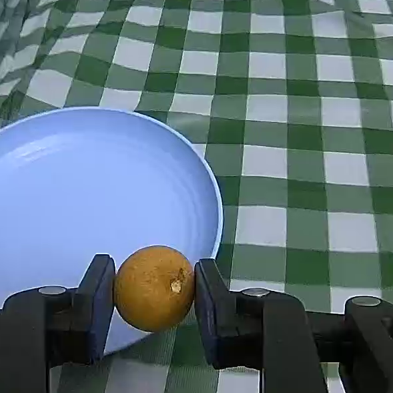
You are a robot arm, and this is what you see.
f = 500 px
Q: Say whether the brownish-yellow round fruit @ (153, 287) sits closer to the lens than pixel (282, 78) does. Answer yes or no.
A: yes
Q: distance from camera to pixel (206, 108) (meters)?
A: 0.401
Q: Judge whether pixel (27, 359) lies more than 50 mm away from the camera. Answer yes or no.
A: yes
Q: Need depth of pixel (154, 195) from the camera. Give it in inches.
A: 13.4
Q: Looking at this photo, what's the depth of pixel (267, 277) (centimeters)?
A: 30.4
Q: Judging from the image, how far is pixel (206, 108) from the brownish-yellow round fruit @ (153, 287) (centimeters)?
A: 28.5
